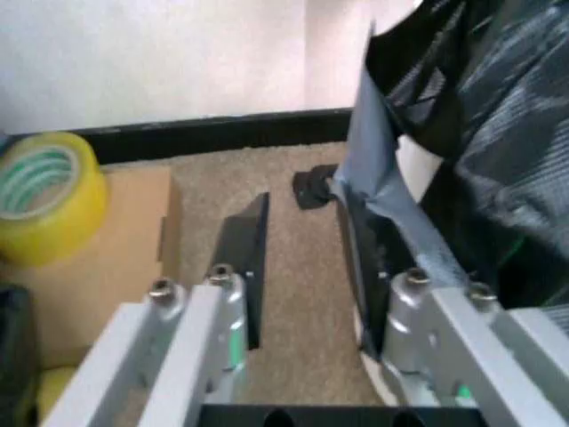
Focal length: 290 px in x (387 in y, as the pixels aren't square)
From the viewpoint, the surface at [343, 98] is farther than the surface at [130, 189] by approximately 115 millimeters.
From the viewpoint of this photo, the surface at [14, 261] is 296 millimeters away.
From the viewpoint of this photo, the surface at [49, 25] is 348 millimeters away.
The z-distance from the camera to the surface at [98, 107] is 421 millimeters.
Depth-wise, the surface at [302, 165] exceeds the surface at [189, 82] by 74 millimeters.
